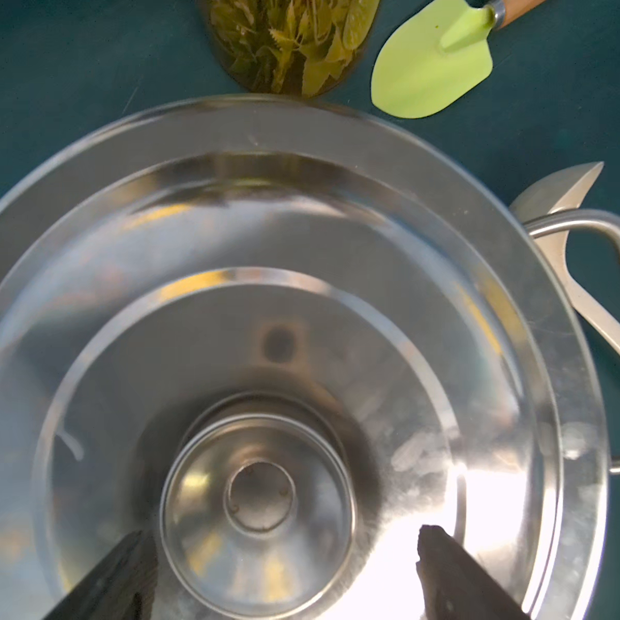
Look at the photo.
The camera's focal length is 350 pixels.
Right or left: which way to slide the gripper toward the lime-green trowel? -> Right.
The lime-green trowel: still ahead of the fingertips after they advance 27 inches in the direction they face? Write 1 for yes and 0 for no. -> 0
